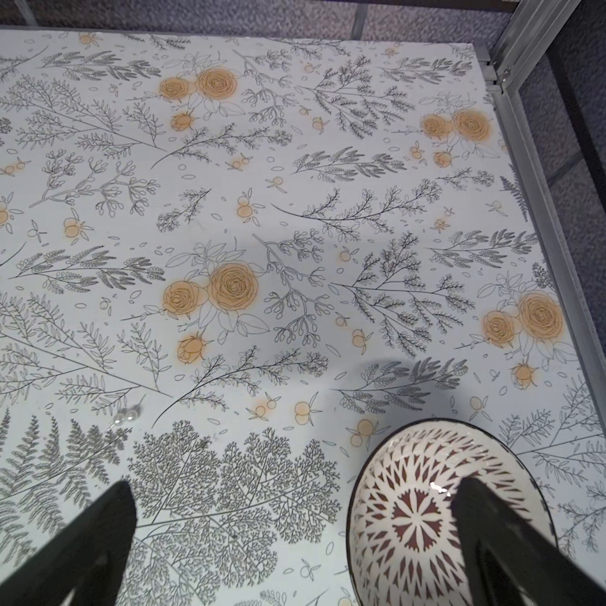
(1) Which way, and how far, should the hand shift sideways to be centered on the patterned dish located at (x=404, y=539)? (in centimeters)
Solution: 7.2 cm right, approximately.
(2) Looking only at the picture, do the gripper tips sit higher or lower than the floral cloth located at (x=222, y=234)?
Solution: The gripper tips are lower in the picture.
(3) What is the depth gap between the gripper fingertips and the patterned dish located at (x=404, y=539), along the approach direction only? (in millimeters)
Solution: About 74 mm, forward only.
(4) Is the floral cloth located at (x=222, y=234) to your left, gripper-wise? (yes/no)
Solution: Yes.
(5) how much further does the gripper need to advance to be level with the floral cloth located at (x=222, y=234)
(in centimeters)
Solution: 21.7 cm ahead.
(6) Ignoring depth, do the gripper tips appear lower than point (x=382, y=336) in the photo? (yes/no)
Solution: Yes.
